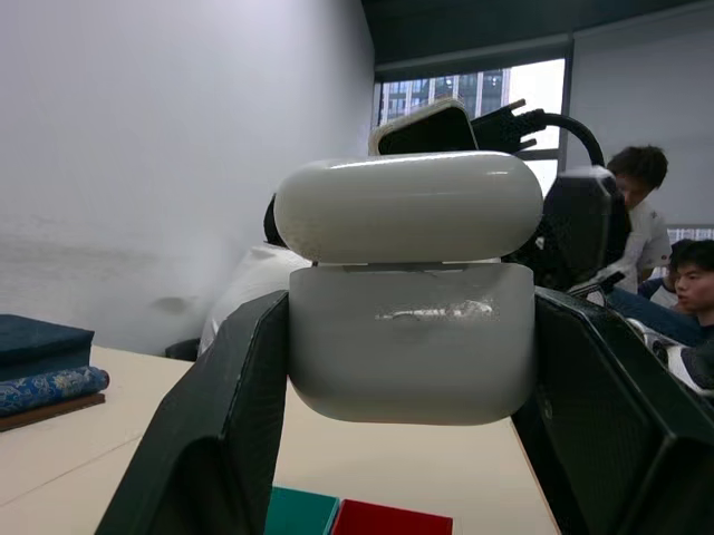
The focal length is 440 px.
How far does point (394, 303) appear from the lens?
3.47 inches

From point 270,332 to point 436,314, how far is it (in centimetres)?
3.2

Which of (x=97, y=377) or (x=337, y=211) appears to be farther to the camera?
(x=97, y=377)

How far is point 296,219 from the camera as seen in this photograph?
0.282ft

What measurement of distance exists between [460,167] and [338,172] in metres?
0.023

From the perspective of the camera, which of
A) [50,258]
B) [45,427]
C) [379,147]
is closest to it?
[379,147]

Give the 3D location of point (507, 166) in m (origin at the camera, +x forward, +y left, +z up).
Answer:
(0.082, -0.028, 0.020)

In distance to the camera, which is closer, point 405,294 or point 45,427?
point 405,294

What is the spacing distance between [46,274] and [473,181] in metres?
1.001

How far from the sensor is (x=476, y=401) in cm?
8.2

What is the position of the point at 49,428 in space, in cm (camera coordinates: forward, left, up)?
(47.1, 33.2, -16.8)

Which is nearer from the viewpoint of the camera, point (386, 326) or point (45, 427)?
point (386, 326)

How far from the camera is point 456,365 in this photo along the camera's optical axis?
0.271ft

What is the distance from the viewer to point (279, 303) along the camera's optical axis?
0.311ft

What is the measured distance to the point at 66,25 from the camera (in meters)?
0.876

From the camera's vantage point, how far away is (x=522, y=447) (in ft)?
1.652

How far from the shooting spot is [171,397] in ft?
0.214

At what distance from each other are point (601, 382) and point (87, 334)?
0.776m

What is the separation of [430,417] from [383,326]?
20 mm

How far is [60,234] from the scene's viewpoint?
0.889 metres

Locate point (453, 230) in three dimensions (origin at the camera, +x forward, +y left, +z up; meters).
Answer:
(0.083, -0.018, 0.008)

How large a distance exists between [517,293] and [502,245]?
1.0 centimetres

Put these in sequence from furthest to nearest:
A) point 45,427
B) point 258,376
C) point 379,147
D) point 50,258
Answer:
point 50,258 → point 45,427 → point 379,147 → point 258,376
